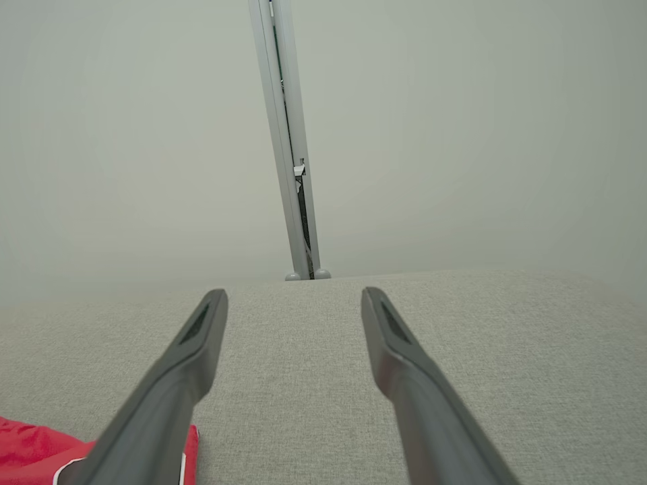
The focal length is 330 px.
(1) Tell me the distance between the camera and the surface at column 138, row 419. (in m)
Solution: It's 0.056m away.
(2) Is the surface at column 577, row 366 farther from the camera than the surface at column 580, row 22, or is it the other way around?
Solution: The surface at column 580, row 22 sits farther back.
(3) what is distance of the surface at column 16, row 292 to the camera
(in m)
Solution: Looks like 0.823m.
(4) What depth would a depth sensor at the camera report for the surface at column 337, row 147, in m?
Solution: The surface at column 337, row 147 sits about 0.694m away.
